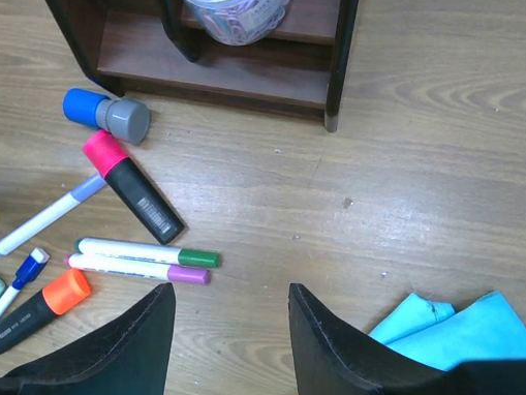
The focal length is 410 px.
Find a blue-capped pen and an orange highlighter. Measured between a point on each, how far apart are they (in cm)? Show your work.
Blue-capped pen: pixel (35, 261), depth ≈ 34.0 cm
Orange highlighter: pixel (59, 297), depth ≈ 33.1 cm
Offset across the image ≈ 3.8 cm
Depth offset = 34.0 − 33.1 = 0.9 cm
Total distance = √(offset across the image² + depth offset²) = √(3.8² + 0.9²) = 3.9 cm
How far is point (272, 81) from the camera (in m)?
0.272
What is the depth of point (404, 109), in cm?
30.0
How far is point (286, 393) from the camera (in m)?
0.313
